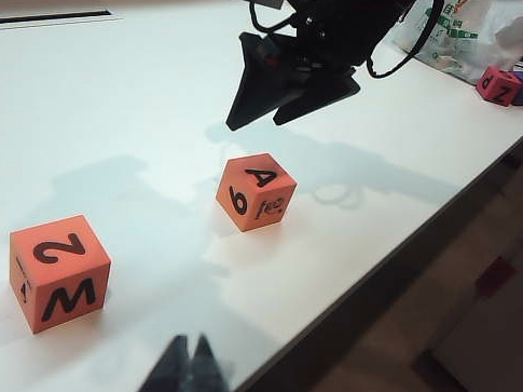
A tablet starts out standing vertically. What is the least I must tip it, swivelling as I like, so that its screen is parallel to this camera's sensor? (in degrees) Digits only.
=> 37
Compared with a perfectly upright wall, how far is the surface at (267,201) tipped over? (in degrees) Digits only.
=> 1
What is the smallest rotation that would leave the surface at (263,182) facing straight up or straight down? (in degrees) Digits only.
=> 1
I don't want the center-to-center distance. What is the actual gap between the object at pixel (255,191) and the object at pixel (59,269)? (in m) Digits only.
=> 0.152
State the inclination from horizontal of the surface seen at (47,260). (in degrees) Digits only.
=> 2
